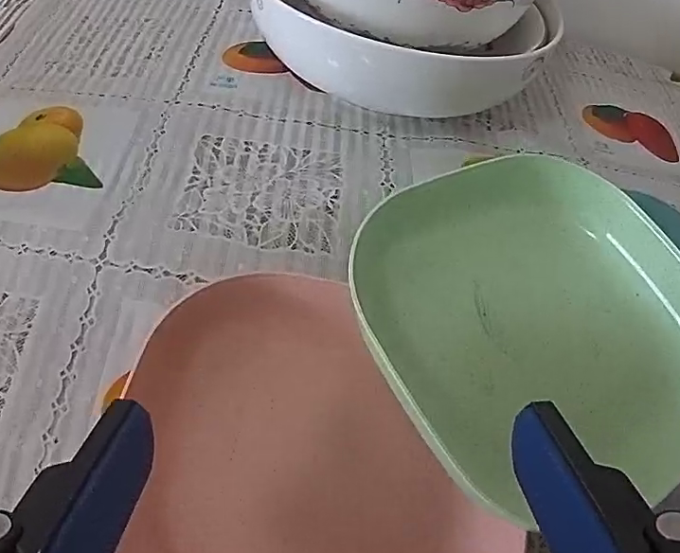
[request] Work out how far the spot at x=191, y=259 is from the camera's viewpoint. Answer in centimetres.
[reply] Approx. 25.4cm.
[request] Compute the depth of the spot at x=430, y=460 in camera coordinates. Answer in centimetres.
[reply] Approx. 20.8cm.
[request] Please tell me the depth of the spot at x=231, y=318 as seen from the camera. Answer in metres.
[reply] Approx. 0.221m.
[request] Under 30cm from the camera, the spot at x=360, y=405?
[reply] Yes.
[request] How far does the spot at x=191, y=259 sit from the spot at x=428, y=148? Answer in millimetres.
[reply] Approx. 149mm.
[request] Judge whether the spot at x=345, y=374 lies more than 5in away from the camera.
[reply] Yes.
